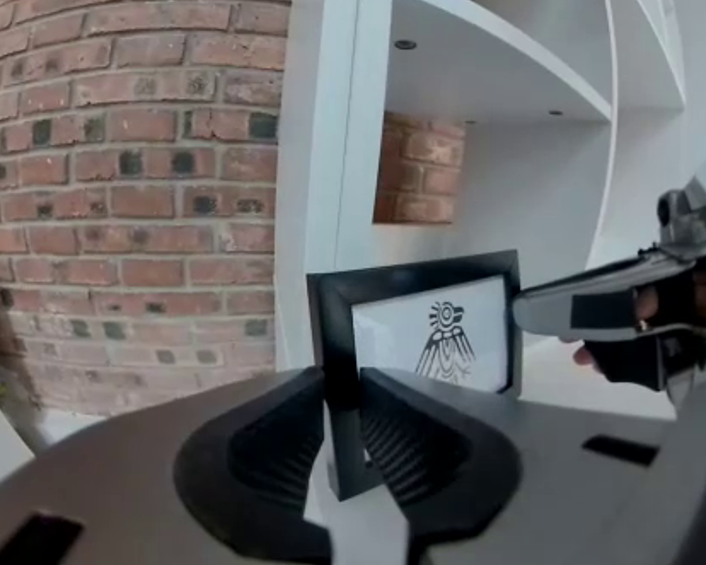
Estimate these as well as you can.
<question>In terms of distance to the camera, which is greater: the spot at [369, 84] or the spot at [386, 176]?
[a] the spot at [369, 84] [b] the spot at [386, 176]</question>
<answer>b</answer>
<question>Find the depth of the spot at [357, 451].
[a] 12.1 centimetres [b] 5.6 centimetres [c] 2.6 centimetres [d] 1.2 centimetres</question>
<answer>a</answer>
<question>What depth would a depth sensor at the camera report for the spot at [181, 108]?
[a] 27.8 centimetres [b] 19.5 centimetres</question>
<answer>a</answer>
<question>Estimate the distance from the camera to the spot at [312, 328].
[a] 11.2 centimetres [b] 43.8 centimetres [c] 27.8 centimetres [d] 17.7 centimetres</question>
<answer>a</answer>
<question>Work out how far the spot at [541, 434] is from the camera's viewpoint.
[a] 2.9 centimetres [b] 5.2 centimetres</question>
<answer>b</answer>
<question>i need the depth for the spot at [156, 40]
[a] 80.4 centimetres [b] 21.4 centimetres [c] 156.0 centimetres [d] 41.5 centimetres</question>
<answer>b</answer>
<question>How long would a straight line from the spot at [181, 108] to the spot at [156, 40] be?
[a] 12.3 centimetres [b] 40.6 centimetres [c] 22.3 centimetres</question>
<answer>a</answer>
